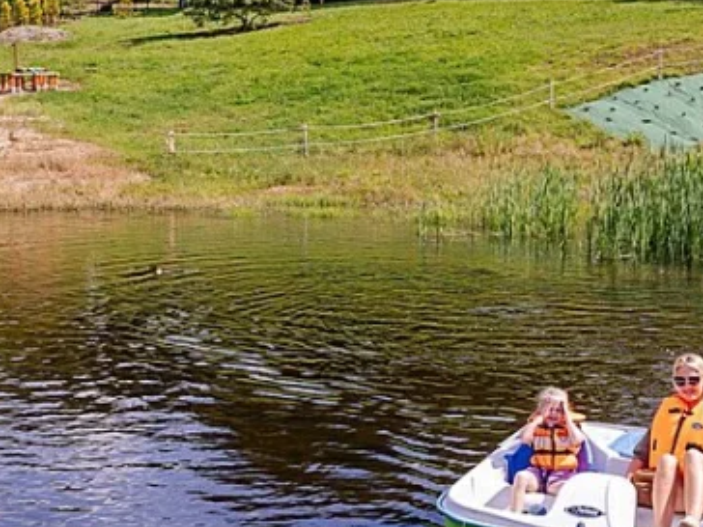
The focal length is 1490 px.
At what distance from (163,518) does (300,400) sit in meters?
3.91

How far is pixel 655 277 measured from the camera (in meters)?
22.6

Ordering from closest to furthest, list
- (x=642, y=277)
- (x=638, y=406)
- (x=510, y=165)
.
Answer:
1. (x=638, y=406)
2. (x=642, y=277)
3. (x=510, y=165)

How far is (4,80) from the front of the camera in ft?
151

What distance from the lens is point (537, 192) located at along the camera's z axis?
28.4 m

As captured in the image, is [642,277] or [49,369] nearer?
[49,369]

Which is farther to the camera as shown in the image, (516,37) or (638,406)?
(516,37)

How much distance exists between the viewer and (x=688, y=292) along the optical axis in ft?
69.1

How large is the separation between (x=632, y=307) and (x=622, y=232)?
490 cm

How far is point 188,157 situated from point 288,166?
2.89m

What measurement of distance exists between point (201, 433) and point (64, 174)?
80.2ft

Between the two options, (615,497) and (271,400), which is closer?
(615,497)

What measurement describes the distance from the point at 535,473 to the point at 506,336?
25.0 feet

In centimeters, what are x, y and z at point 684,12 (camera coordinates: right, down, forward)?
(1181, -891, 5326)

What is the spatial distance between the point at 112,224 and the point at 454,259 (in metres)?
9.36

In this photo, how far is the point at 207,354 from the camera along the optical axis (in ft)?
55.5

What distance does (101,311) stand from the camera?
19.9 m

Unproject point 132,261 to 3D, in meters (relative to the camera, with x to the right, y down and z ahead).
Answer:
(-3.71, -0.03, 25.00)

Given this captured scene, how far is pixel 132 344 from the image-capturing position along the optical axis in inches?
691

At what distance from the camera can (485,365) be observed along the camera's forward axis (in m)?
16.1

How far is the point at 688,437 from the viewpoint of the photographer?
9.94m

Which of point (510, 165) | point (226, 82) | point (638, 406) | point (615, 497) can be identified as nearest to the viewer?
point (615, 497)

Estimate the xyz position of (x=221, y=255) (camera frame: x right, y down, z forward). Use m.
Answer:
(-2.27, -0.13, 25.74)
